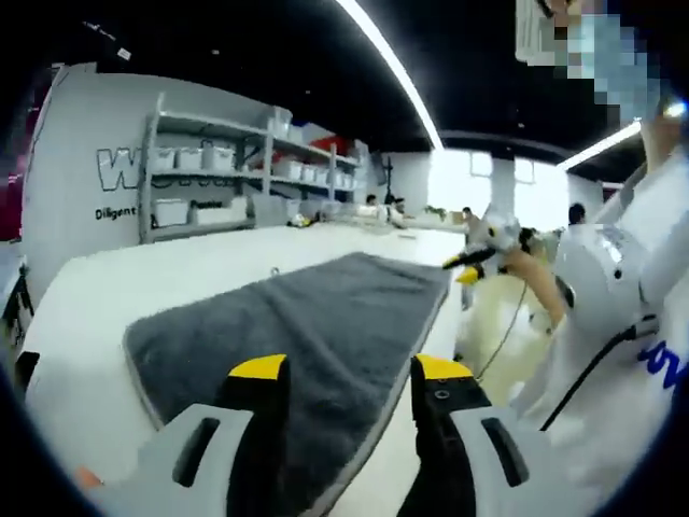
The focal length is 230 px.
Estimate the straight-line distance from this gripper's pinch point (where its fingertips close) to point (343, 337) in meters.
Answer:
0.150

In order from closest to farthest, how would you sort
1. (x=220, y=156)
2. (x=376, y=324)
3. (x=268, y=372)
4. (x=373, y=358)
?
1. (x=268, y=372)
2. (x=373, y=358)
3. (x=376, y=324)
4. (x=220, y=156)

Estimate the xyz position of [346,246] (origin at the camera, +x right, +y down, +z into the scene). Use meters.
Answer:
(-0.014, -0.049, 0.920)

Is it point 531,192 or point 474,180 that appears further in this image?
point 474,180

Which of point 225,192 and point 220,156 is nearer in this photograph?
point 220,156

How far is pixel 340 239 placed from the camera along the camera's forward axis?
1089 mm

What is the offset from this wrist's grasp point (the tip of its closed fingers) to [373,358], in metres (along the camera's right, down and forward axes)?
(0.028, 0.058, 0.107)

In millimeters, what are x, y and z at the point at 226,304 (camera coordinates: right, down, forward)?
(-195, 73, 320)

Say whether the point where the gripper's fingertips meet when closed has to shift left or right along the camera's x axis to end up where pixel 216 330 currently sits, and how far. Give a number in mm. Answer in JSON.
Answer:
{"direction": "left", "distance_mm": 164}

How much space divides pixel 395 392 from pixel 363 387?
0.031 meters

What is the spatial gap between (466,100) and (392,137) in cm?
258.1

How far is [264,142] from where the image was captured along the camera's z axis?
9.410 feet

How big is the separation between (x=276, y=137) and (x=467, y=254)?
9.788 feet

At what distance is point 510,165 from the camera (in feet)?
14.304

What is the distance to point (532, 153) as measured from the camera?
3783mm

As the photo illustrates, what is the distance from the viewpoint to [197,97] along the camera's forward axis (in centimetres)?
190.7

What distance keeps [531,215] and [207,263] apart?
6238mm

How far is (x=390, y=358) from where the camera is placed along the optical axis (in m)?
0.232

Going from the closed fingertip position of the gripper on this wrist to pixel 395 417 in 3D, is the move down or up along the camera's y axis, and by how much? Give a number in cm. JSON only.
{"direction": "down", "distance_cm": 8.5}

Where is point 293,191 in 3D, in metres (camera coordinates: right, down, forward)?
(-1.029, -1.229, 3.983)

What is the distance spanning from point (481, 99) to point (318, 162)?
11.303ft

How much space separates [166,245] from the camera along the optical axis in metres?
0.773

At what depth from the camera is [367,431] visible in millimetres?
139

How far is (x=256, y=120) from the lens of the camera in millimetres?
2750

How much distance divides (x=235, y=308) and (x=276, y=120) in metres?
3.107

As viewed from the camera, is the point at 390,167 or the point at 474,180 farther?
the point at 474,180

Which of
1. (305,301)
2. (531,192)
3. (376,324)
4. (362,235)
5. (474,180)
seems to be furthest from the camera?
(474,180)
